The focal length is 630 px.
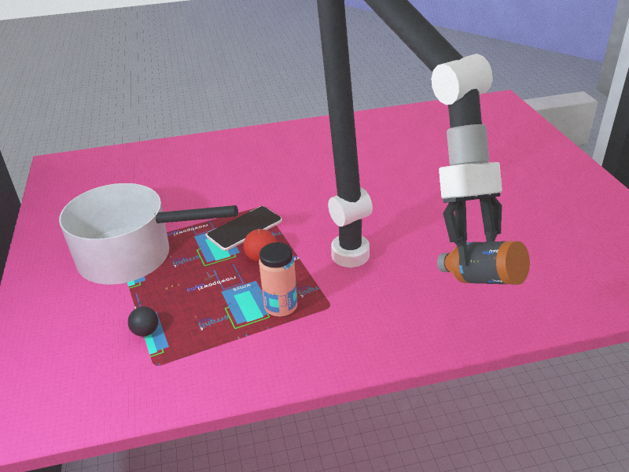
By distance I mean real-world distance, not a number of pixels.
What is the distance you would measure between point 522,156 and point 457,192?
0.795m

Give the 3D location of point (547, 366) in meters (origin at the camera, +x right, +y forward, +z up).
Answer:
(0.729, 1.967, -0.409)

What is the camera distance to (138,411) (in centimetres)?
100.8

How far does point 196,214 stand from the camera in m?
1.225

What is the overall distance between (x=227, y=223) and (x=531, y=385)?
43.49 inches

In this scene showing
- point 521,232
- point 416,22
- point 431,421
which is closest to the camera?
point 416,22

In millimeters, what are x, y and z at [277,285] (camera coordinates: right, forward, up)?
(-66, 1116, -89)

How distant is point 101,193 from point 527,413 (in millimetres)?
1328

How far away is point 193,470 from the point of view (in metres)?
1.725

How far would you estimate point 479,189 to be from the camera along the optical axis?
35.61 inches

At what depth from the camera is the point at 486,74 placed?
0.907 meters

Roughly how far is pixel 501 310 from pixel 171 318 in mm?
613

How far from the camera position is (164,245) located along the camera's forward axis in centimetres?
130.8

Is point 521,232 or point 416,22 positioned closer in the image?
point 416,22

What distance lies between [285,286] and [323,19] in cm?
46.0

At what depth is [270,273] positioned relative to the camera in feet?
3.609

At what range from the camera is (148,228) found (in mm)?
1235

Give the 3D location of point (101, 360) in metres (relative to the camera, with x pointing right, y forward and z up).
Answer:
(-0.373, 1.099, -0.218)

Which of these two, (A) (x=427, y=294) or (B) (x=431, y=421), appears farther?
(B) (x=431, y=421)

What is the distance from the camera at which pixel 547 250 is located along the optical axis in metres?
1.295

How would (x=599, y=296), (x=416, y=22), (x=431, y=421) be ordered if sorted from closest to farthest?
(x=416, y=22) < (x=599, y=296) < (x=431, y=421)

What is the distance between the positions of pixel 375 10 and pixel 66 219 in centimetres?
75.0

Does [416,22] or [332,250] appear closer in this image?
[416,22]
